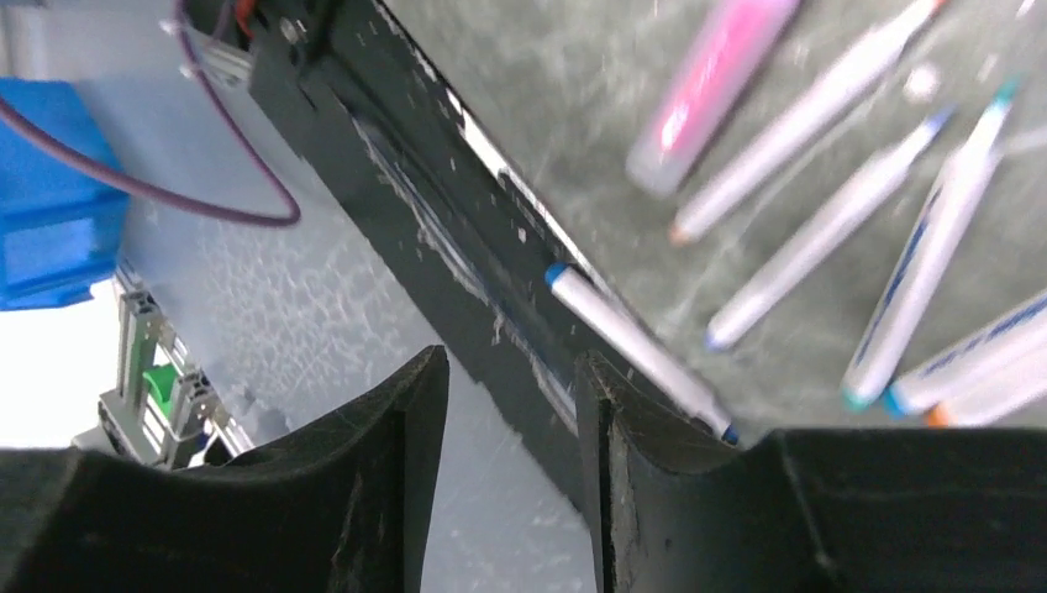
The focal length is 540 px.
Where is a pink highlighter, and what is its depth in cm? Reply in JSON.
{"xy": [743, 27], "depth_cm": 17.2}
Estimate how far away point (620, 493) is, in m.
0.067
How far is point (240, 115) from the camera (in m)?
0.376
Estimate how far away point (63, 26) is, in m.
0.504
